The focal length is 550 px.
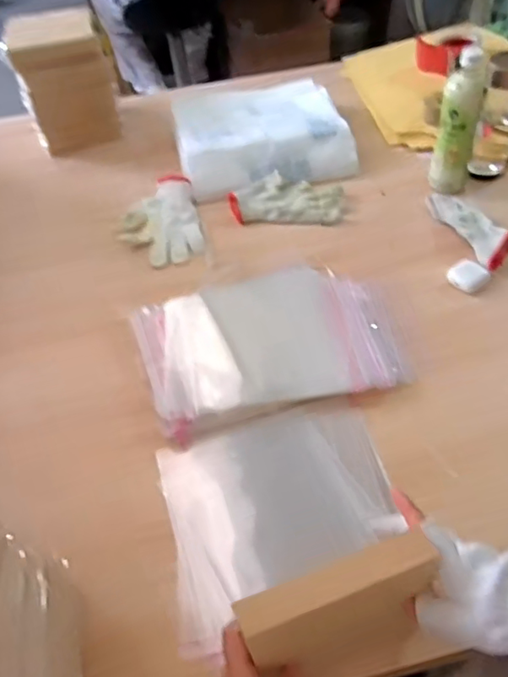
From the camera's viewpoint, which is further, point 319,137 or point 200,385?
point 319,137

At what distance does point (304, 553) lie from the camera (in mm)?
583

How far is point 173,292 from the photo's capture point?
0.816 metres

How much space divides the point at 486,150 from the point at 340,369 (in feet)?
1.784

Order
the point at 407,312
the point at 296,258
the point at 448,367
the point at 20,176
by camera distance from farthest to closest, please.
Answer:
1. the point at 20,176
2. the point at 296,258
3. the point at 407,312
4. the point at 448,367

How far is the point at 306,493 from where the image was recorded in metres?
0.608

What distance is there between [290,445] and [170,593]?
201 millimetres

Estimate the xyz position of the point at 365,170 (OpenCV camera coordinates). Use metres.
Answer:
(0.204, -0.305, 1.005)

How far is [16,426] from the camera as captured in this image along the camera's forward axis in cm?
73.4

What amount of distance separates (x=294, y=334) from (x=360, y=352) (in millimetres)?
93

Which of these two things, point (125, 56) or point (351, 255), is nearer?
point (351, 255)

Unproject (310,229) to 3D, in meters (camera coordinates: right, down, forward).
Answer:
(0.090, -0.173, 0.881)

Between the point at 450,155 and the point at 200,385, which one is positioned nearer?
the point at 200,385

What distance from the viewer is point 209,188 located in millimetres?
943

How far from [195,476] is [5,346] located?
353 millimetres

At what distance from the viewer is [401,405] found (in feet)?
2.077

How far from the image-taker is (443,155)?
0.888m

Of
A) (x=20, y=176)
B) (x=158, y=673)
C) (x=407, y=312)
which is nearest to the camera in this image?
(x=158, y=673)

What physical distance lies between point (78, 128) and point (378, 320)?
0.727m

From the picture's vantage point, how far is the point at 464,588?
393 millimetres

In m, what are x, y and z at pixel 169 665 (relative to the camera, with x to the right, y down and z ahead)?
(-0.077, 0.299, 0.499)

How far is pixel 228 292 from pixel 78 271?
25.0 cm

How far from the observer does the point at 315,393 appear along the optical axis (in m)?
0.660
